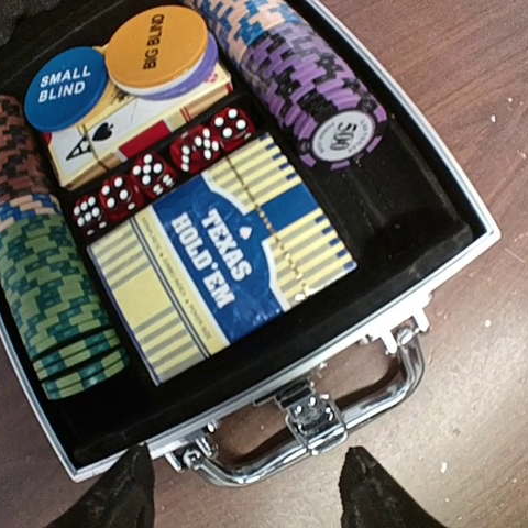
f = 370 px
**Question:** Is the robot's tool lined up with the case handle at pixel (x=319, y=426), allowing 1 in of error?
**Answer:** no

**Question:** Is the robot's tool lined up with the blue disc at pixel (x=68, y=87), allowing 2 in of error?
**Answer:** no

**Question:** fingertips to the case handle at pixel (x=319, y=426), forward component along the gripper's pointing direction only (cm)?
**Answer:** approx. 3.8 cm

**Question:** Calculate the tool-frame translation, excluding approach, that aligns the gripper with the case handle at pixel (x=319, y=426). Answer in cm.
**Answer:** 2.9 cm right, 2.5 cm down

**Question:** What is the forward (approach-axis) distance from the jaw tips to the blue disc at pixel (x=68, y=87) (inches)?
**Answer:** approx. 4.3 in

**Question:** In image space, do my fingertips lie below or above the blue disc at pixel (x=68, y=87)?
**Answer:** below

